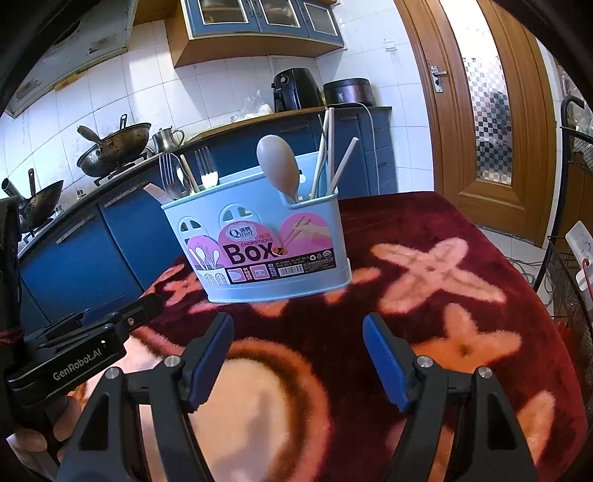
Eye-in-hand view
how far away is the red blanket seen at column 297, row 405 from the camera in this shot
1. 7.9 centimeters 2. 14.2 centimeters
2. 14.2 centimeters
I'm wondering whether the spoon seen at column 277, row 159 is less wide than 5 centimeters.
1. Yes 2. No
1. Yes
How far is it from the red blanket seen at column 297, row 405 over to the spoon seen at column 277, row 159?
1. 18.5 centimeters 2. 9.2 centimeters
1. 18.5 centimeters
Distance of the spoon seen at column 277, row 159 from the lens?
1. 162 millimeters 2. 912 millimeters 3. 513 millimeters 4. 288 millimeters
1. 162 millimeters
